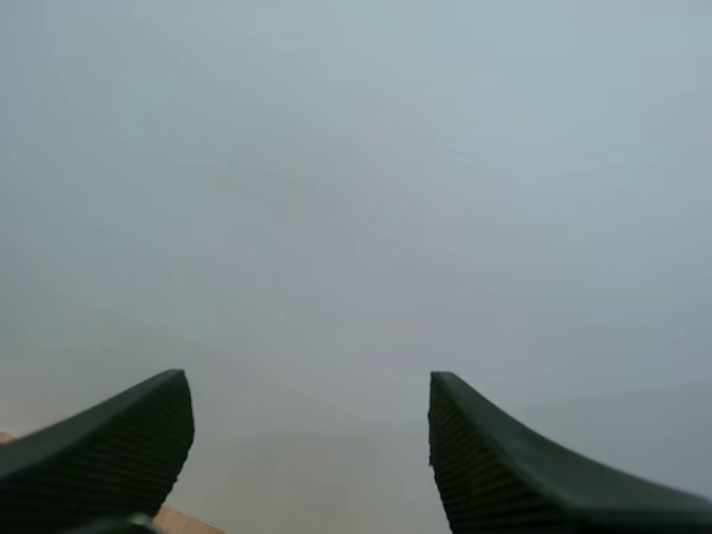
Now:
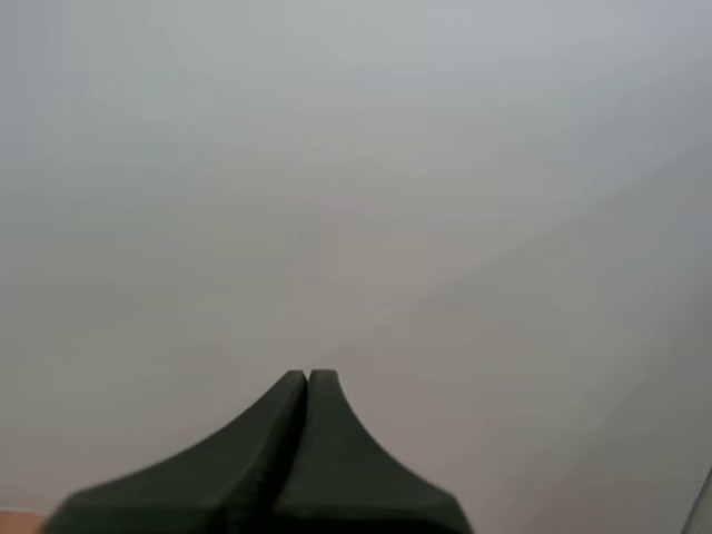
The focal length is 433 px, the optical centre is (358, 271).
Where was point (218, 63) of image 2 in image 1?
[333, 134]
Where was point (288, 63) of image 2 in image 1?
[406, 152]
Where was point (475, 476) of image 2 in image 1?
out of view
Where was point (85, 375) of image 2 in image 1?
[139, 365]
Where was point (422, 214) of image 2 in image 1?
[500, 330]
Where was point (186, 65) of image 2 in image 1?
[300, 127]
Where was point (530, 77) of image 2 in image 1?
[668, 234]
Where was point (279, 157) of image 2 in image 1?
[370, 238]
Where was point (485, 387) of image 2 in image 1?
hidden
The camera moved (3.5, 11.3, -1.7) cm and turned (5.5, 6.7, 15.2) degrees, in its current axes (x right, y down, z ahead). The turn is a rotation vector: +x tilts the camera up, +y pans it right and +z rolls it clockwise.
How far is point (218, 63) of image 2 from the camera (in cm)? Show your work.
Match in image 1: (333, 134)
Lens distortion: small
Without the rotation = (333, 134) rotated by (-5.5, -6.7, -15.2) degrees = (254, 194)
Disparity in y = 194 - 63 = 131 px
Pixels from centre = 194 - 271 = -77 px
Depth = (focal length * move down - pixels from centre * move ahead) / disparity = (433 * 11.3 - (-77) * (-1.7)) / 131 = (4892.9 - 130.9) / 131 = 4762 / 131 = 36.4 cm
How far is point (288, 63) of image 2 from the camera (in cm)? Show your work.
Match in image 1: (406, 152)
Lens distortion: small
Without the rotation = (406, 152) rotated by (-5.5, -6.7, -15.2) degrees = (329, 194)
Disparity in y = 194 - 63 = 131 px
Pixels from centre = 194 - 271 = -77 px
Depth = (focal length * move down - pixels from centre * move ahead) / disparity = (433 * 11.3 - (-77) * (-1.7)) / 131 = (4892.9 - 130.9) / 131 = 4762 / 131 = 36.4 cm
